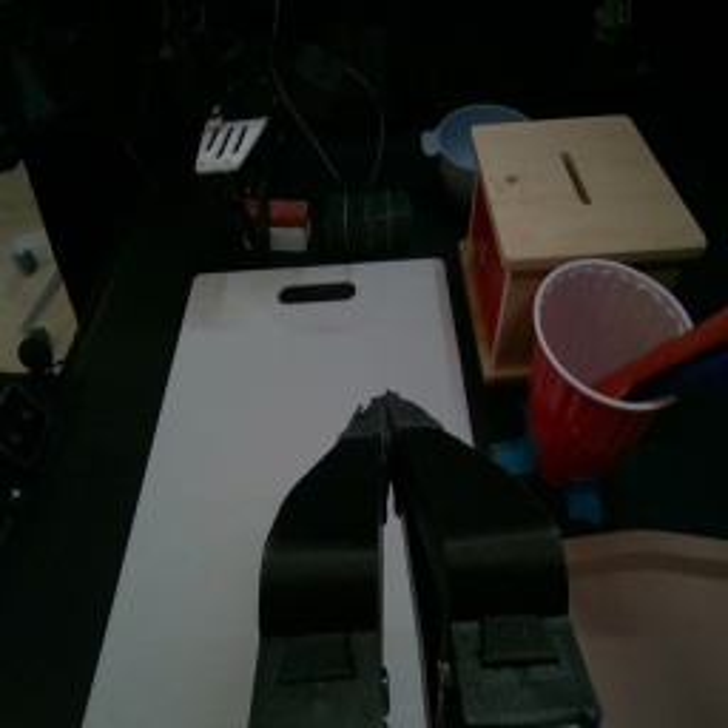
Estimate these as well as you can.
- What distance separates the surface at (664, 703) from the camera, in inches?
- around 10.5 inches
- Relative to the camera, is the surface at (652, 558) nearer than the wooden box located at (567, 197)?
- yes
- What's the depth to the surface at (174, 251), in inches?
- around 21.6 inches
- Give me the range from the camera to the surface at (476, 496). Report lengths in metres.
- around 0.086 metres
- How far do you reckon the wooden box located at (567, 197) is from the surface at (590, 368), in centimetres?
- around 10.4 centimetres
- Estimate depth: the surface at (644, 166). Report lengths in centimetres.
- around 37.1 centimetres
